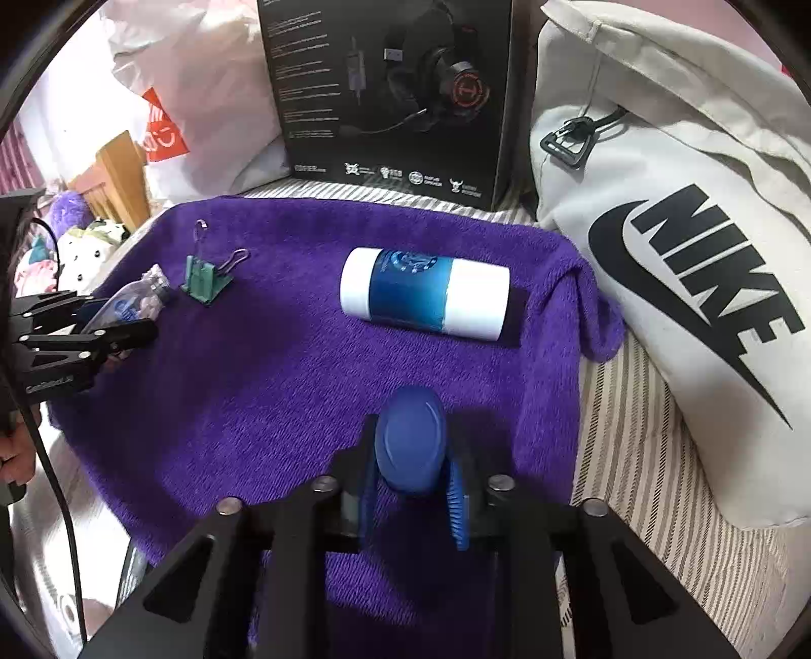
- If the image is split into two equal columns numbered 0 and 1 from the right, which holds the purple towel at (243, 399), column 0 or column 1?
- column 1
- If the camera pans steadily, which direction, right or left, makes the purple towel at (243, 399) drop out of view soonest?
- right
